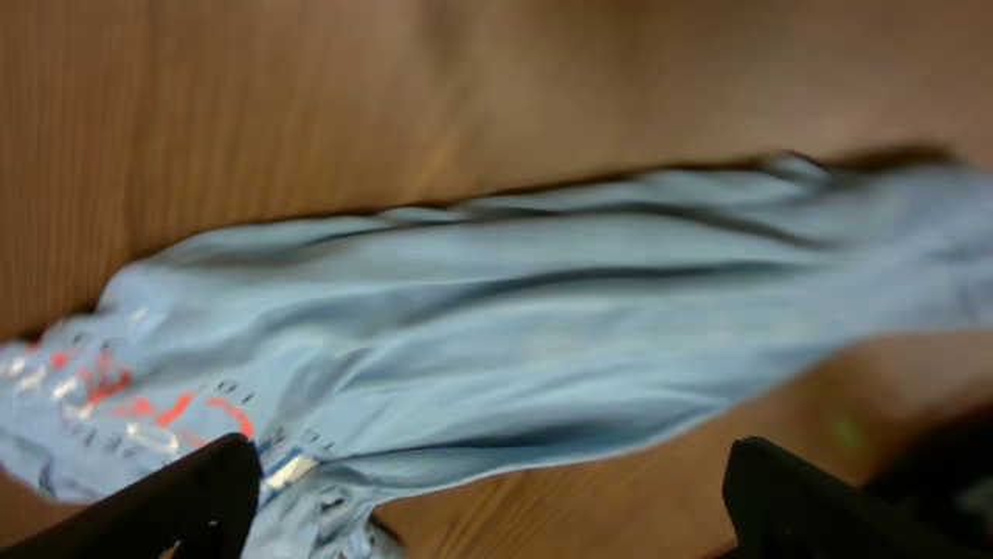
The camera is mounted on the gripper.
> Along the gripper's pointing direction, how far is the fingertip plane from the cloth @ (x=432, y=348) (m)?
0.177 meters
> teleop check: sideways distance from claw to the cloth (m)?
0.036 meters left
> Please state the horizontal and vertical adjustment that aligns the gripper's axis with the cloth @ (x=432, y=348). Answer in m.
0.036 meters left and 0.088 meters down
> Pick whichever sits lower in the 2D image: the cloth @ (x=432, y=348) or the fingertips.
the fingertips
